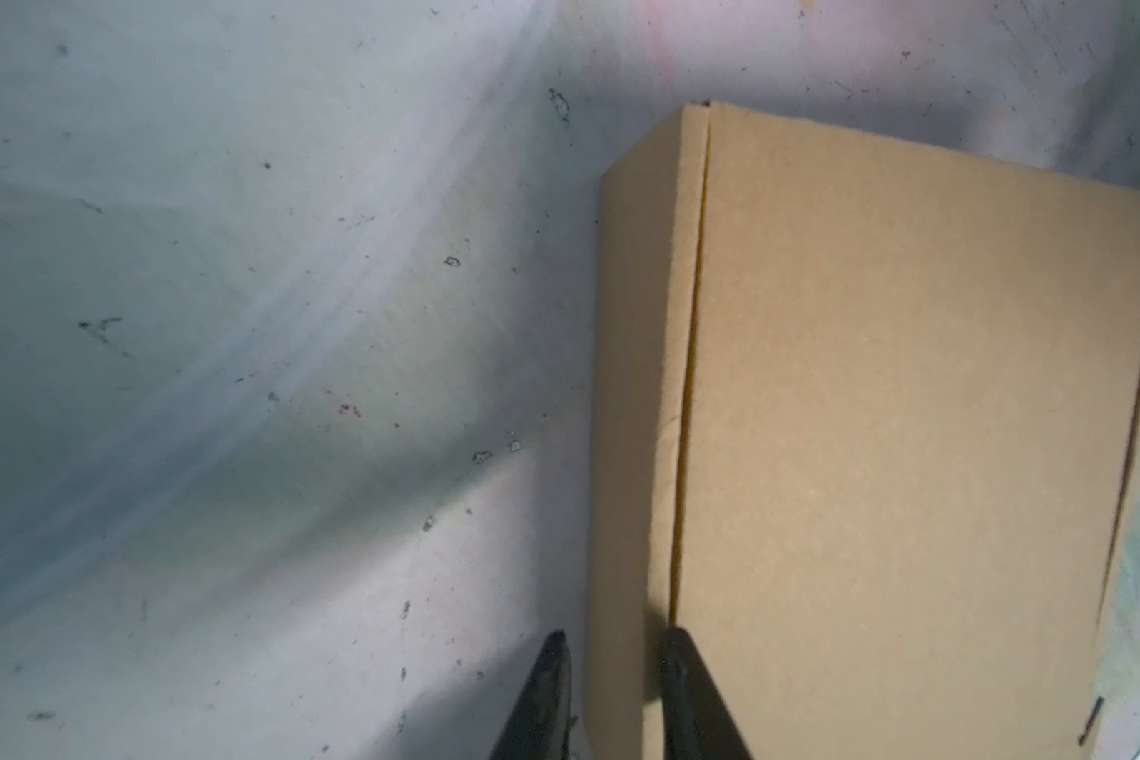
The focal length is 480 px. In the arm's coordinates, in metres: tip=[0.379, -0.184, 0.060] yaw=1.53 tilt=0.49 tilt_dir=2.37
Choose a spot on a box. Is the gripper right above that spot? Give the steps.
Box: at (880, 312)
Spot straight below the gripper: (563, 536)
Error right in the picture: about 0.060 m
Error up in the picture: about 0.060 m
Picture right, in the arm's axes = (cos(yaw), sin(yaw)) = (cos(1.53), sin(1.53)) = (0.041, 0.999)
Picture up, in the arm's axes = (-sin(yaw), cos(yaw)) = (-0.999, 0.041)
Move = error right * picture right + error up * picture up = 0.060 * (0.041, 0.999) + 0.060 * (-0.999, 0.041) = (-0.057, 0.062) m
Target = tip + move = (0.379, -0.184) + (-0.057, 0.062) = (0.322, -0.122) m
Distance to move = sqrt((-0.057)^2 + 0.062^2) = 0.084 m
Lined up (within 0.02 m)? 0.084 >= 0.02, so no
